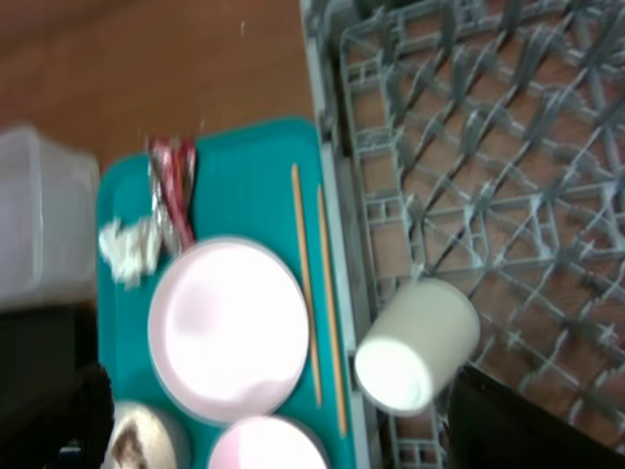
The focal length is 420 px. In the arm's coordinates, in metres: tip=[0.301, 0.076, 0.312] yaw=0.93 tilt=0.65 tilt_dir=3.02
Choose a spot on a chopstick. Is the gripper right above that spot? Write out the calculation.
Chopstick: at (296, 170)
Where the gripper would land: (389, 317)
Offset right in the picture ≈ -0.103 m
Offset up in the picture ≈ 0.144 m
Picture right, in the arm's axes = (cos(yaw), sin(yaw)) = (cos(0.93), sin(0.93)) = (0.598, 0.802)
Picture up, in the arm's axes = (-sin(yaw), cos(yaw)) = (-0.802, 0.598)
Move = offset right × picture right + offset up × picture up = -0.103 × (0.598, 0.802) + 0.144 × (-0.802, 0.598) = (-0.177, 0.004) m
Target = tip + move = (0.301, 0.076) + (-0.177, 0.004) = (0.124, 0.080) m
Distance to move = √((-0.177)² + 0.004²) = 0.177 m
Lined up (within 0.02 m)? 0.177 ≥ 0.02, so no
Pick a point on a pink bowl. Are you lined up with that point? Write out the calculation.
Pink bowl: at (228, 318)
Where the gripper would land: (389, 317)
Offset right in the picture ≈ -0.180 m
Offset up in the picture ≈ -0.013 m
Picture right, in the arm's axes = (cos(yaw), sin(yaw)) = (cos(0.93), sin(0.93)) = (0.598, 0.802)
Picture up, in the arm's axes = (-sin(yaw), cos(yaw)) = (-0.802, 0.598)
Move = offset right × picture right + offset up × picture up = -0.180 × (0.598, 0.802) + (-0.013) × (-0.802, 0.598) = (-0.097, -0.152) m
Target = tip + move = (0.301, 0.076) + (-0.097, -0.152) = (0.204, -0.076) m
Distance to move = √((-0.097)² + (-0.152)²) = 0.180 m
Lined up (within 0.02 m)? 0.180 ≥ 0.02, so no
